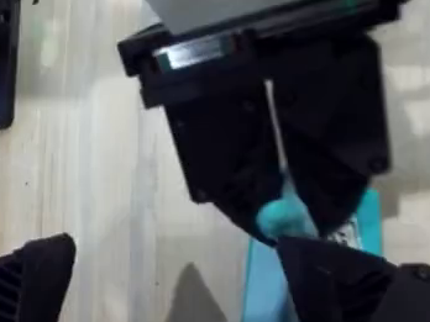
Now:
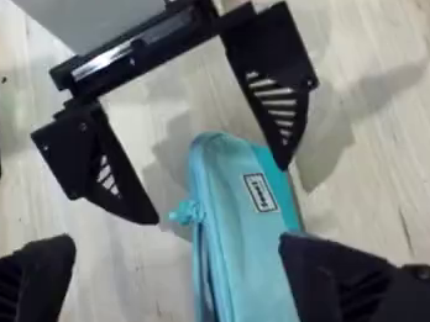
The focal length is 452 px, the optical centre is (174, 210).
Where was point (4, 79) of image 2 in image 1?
[35, 0]
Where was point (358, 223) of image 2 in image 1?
out of view
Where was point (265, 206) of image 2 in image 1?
hidden
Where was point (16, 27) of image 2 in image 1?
out of view
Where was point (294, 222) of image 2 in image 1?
hidden
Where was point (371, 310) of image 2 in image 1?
on the gripper
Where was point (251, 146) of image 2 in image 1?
hidden
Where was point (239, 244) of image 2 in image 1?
hidden
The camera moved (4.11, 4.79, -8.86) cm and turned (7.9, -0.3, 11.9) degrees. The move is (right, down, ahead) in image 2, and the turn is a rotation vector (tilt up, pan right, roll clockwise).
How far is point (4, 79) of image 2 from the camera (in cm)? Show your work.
In image 1: (35, 0)
Lens distortion: small
With the camera's turn undone = (35, 0) rotated by (-7.9, 0.3, -11.9) degrees = (12, 102)
Disparity in y = 102 - 79 = 23 px
Pixels from centre = 102 - 210 = -108 px
Depth = (focal length * move down - pixels from centre * move ahead) / disparity = (452 * 4.79 - (-108) * (-8.86)) / 23 = (2165.08 - 956.88) / 23 = 1208.2 / 23 = 52.5 cm
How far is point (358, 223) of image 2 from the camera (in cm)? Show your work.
In image 1: out of view, so can't triangulate
Depth by eye ~ 34.1 cm
